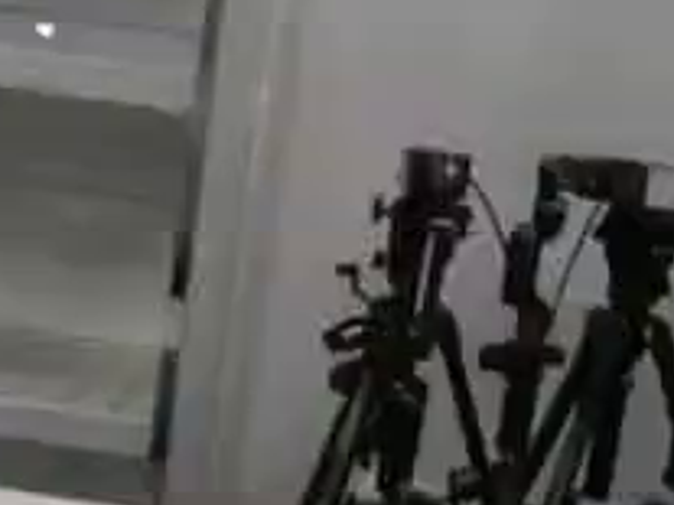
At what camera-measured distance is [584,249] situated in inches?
53.82

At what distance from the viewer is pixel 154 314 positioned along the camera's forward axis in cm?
149.3

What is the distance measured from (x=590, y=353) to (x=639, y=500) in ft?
0.833

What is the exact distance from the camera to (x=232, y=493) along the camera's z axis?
1637mm

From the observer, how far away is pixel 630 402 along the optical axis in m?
1.362

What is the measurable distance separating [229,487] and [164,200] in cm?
46.0

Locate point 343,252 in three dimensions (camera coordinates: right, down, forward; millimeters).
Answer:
(9, 4, 1642)

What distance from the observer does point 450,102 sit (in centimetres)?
165.6

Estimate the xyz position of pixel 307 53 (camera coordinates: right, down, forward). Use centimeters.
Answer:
(-4.4, -28.8, 164.3)

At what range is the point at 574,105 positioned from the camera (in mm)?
1665

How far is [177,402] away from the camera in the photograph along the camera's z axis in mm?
1041

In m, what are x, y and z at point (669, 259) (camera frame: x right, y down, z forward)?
(0.384, 0.010, 1.259)

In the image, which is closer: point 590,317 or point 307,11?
point 590,317

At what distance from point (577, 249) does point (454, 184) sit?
11.89 inches

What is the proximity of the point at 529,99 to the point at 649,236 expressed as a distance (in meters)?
0.454

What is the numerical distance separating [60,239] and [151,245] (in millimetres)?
126

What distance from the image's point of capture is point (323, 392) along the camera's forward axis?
164.1 centimetres

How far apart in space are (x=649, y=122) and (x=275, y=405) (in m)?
0.712

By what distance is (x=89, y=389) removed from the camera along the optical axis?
124.4 centimetres
